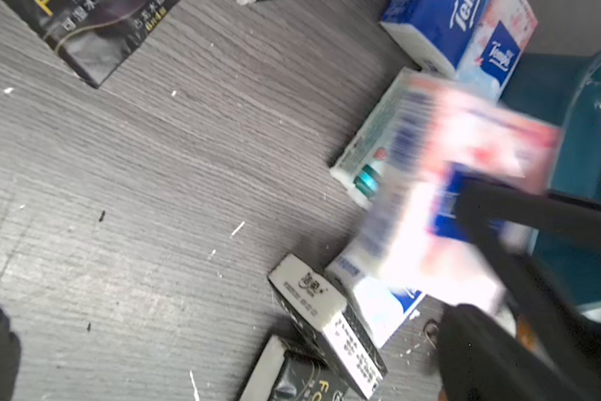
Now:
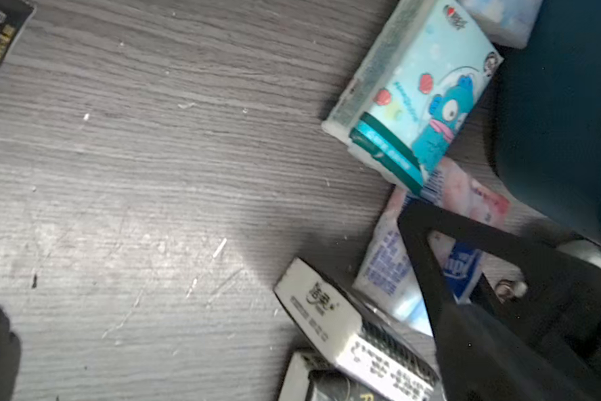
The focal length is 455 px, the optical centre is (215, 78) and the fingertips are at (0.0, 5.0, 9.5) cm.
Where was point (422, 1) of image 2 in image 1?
[422, 71]
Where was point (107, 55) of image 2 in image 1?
[200, 50]
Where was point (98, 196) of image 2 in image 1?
[164, 159]
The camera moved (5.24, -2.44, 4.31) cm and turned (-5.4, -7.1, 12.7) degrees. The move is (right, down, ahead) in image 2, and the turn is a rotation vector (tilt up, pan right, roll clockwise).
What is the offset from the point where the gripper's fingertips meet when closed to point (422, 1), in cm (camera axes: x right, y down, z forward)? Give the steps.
Match in image 1: (422, 71)
Lens distortion: small
Corrected for the turn = (422, 71) rotated by (5.4, 7.1, -12.7) degrees = (485, -29)
Disparity in x = 485 - 422 = 63 px
Pixels from centre = 485 - 215 = 270 px
Depth = (focal length * move right - pixels from centre * move ahead) / disparity = (455 * 5.24 - 270 * 4.31) / 63 = (2384.2 - 1163.7) / 63 = 1220.5 / 63 = 19.4 cm
Right of the camera: about 8.8 cm
Down from the camera: about -3.1 cm
From the fingertips = (right, down, depth) - fingertips = (8.8, -3.1, 19.4) - (0.0, 5.0, 9.5) = (8.8, -8.1, 9.9) cm
Between the fingers? no
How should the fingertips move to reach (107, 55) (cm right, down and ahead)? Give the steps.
Match in image 1: (200, 50)
Lens distortion: small
Corrected for the turn = (200, 50) rotated by (5.4, 7.1, -12.7) degrees = (246, 5)
Disparity in x = 246 - 107 = 139 px
Pixels from centre = 246 - 215 = 31 px
Depth = (focal length * move right - pixels from centre * move ahead) / disparity = (455 * 5.24 - 31 * 4.31) / 139 = (2384.2 - 133.61) / 139 = 2250.59 / 139 = 16.2 cm
Right of the camera = (x - centre x) * depth / focal length = (107 - 215) * 16.2 / 455 = -3.8 cm
Down from the camera = (y - centre y) * depth / focal length = (55 - 78) * 16.2 / 455 = -0.8 cm
From the fingertips = (right, down, depth) - fingertips = (-3.8, -0.8, 16.2) - (0.0, 5.0, 9.5) = (-3.8, -5.8, 6.7) cm
Between the fingers? no
